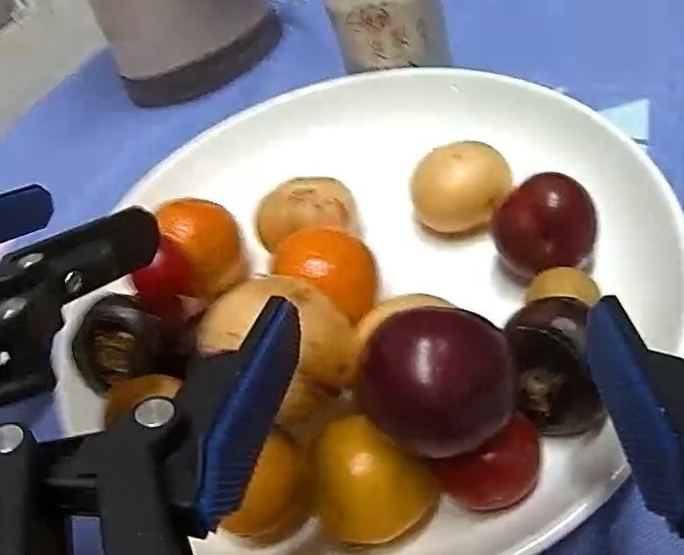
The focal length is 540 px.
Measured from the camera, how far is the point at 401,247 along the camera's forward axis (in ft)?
0.770

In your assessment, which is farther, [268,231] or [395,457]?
[268,231]

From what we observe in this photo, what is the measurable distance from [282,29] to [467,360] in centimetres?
41.5

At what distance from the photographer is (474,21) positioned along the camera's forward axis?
0.360m

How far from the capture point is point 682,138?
0.754ft

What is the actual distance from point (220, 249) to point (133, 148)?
0.700ft

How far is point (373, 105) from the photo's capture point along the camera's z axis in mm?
280

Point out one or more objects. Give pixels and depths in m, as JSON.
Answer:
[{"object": "white plate", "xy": [363, 103], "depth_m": 0.282}, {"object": "dark red plum", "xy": [437, 376], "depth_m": 0.118}]

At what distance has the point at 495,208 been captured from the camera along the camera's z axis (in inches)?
7.75

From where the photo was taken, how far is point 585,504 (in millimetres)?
120

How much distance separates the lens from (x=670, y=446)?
0.066 m

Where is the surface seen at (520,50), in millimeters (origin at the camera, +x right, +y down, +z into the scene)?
(117, -149, 320)

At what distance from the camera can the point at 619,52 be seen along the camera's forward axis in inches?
11.44

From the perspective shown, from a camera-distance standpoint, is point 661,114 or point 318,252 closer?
point 318,252

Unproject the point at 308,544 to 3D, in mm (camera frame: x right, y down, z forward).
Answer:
(-14, 86, 158)

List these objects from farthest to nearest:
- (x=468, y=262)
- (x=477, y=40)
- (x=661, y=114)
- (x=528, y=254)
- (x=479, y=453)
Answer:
(x=477, y=40) → (x=661, y=114) → (x=468, y=262) → (x=528, y=254) → (x=479, y=453)

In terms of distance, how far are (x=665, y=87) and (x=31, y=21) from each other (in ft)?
4.673

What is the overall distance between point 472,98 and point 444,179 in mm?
69
